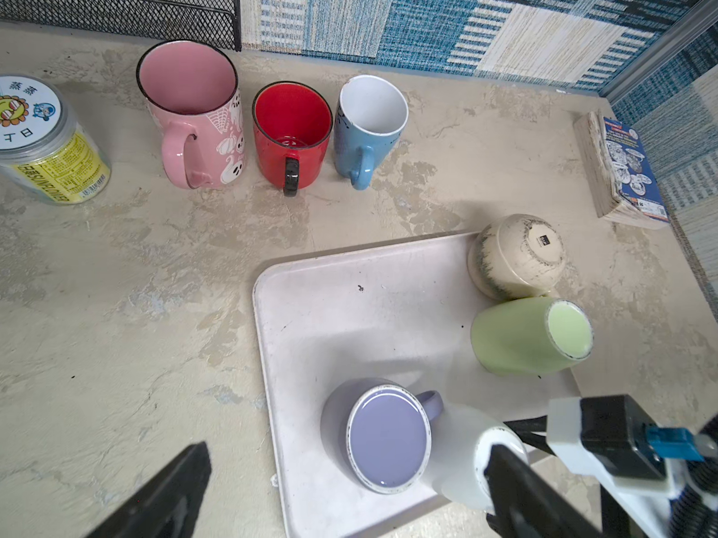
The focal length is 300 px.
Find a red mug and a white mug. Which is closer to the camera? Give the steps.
Red mug: at (291, 113), depth ~ 38.0 cm
White mug: at (465, 432), depth ~ 25.9 cm
Depths: 25.9 < 38.0
Answer: white mug
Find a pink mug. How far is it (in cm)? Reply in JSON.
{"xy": [187, 73], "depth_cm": 31.4}
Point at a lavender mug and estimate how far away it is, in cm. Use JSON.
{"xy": [375, 421], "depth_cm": 24.7}
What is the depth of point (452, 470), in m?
0.260
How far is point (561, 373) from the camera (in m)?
0.397
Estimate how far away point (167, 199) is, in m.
0.357
